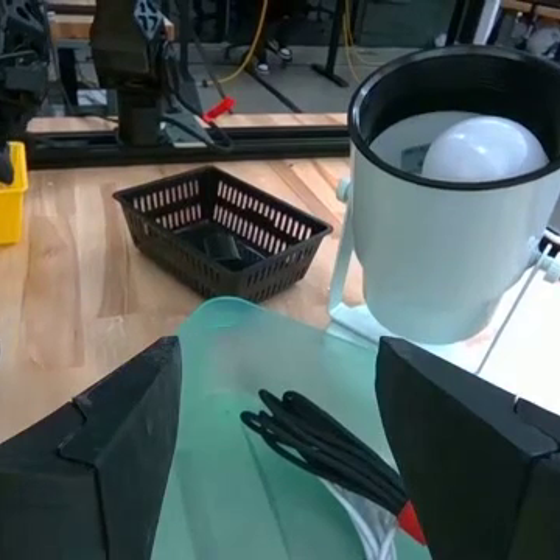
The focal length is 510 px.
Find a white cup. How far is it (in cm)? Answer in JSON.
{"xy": [461, 185], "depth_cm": 21.3}
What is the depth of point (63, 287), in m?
0.408
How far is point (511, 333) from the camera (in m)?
0.401
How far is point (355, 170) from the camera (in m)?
0.261
